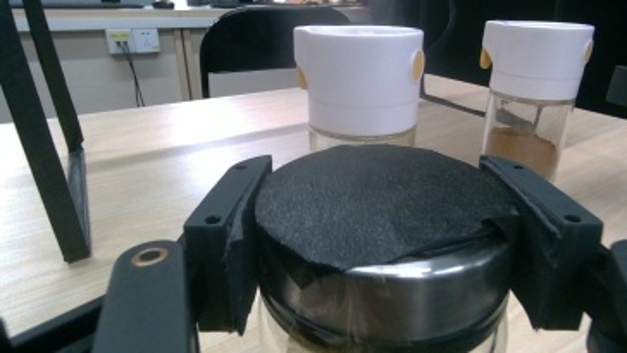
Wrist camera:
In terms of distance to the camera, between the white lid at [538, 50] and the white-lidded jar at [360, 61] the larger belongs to the white lid.
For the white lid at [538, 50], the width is 4.9 cm.
